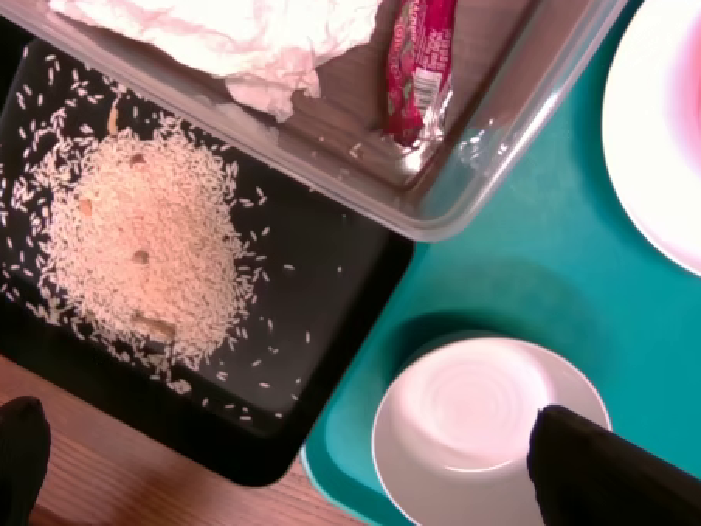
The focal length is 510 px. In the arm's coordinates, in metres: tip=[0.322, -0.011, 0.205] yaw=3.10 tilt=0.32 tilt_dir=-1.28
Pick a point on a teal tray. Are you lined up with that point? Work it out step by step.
Teal tray: pixel (549, 276)
Where the gripper would land: (328, 251)
Offset right in the picture ≈ 0.128 m
Offset up in the picture ≈ -0.012 m
Picture right, in the arm's axes = (cos(yaw), sin(yaw)) = (cos(3.10), sin(3.10)) = (-0.999, 0.042)
Picture up, in the arm's axes = (-sin(yaw), cos(yaw)) = (-0.042, -0.999)
Move = offset right × picture right + offset up × picture up = 0.128 × (-0.999, 0.042) + (-0.012) × (-0.042, -0.999) = (-0.127, 0.017) m
New position = tip + move = (0.322, -0.011) + (-0.127, 0.017) = (0.195, 0.006) m
Length of the move = √((-0.127)² + 0.017²) = 0.128 m
Lined up (within 0.02 m)? 0.128 ≥ 0.02, so no
